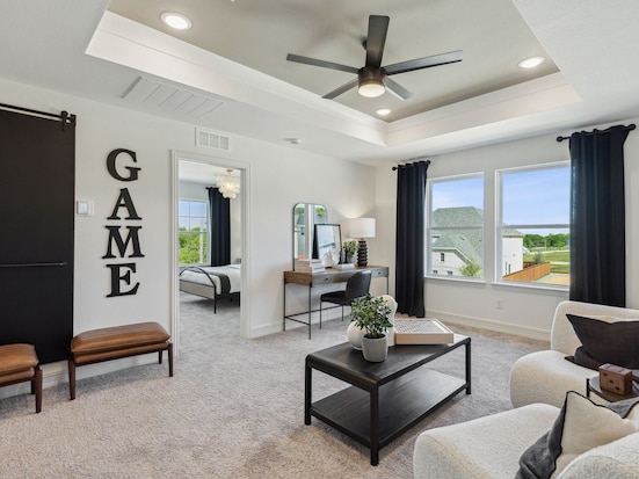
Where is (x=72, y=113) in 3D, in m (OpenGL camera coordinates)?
(-2.06, 1.06, -3.03)

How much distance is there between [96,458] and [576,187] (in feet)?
15.4

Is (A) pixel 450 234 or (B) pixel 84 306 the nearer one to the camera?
(B) pixel 84 306

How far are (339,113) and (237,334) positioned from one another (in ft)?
9.48

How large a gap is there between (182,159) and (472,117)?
308cm

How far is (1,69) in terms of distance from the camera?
257 centimetres

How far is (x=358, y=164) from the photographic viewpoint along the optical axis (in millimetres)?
5565

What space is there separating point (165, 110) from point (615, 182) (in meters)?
4.47

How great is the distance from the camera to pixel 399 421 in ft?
6.95

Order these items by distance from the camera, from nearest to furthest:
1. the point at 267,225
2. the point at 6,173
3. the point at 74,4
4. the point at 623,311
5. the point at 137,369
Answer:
the point at 74,4, the point at 623,311, the point at 6,173, the point at 137,369, the point at 267,225

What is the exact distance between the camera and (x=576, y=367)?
7.01 ft

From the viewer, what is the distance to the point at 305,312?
4.80 m

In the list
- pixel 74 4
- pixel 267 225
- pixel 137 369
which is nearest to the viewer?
pixel 74 4

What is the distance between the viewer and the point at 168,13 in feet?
7.55

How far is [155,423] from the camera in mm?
2339

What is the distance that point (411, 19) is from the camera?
2313mm

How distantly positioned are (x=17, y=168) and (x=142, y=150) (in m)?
0.94

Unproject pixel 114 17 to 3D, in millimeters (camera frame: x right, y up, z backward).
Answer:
(-1334, 1445, -2346)

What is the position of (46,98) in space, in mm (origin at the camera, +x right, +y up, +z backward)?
(-2177, 1134, -2903)

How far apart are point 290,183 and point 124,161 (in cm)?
195

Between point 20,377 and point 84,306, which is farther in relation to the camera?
point 84,306

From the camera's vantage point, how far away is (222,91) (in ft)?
9.57

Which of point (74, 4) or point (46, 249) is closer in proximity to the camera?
point (74, 4)
